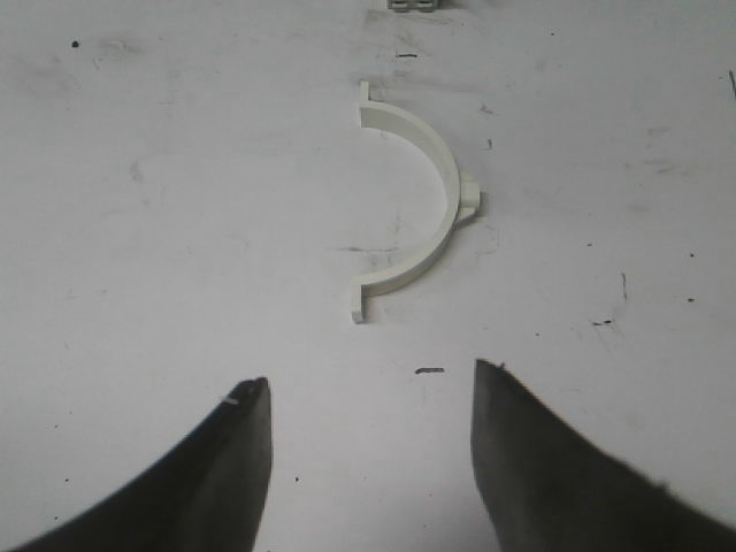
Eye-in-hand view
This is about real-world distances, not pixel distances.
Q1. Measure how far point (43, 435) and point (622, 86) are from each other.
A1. 40.3 cm

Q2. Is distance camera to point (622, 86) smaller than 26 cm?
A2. No

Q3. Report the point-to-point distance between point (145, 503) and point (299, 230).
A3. 27.7 cm

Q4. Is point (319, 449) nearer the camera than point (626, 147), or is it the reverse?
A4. Point (319, 449)

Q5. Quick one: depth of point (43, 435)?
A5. 30.5 cm

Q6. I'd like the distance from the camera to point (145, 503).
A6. 7.2 cm

